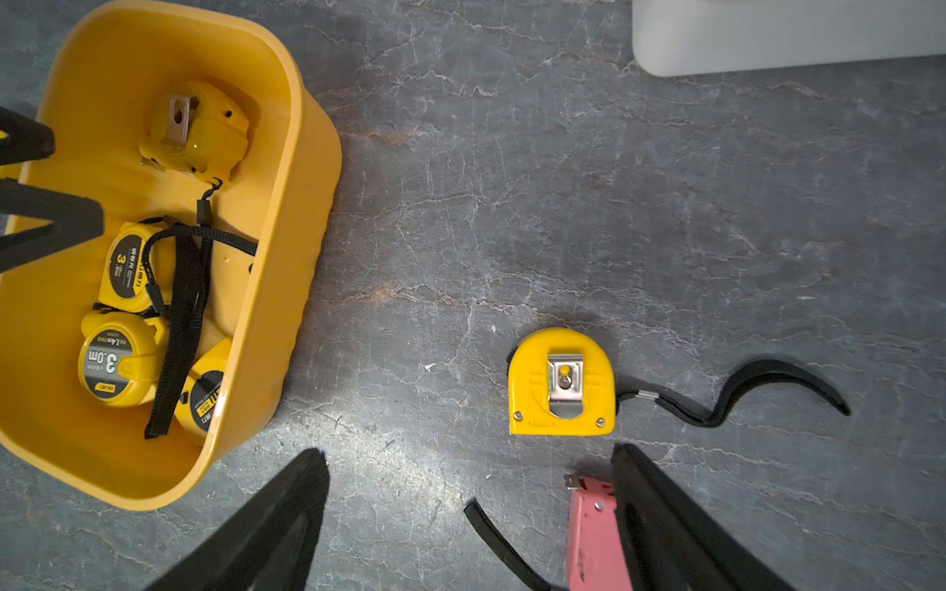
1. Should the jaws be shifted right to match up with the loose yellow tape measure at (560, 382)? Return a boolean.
true
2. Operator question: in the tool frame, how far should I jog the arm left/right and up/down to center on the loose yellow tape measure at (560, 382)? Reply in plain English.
Move 50mm right and 37mm down.
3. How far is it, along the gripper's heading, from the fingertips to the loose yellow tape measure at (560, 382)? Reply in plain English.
Something like 78mm.
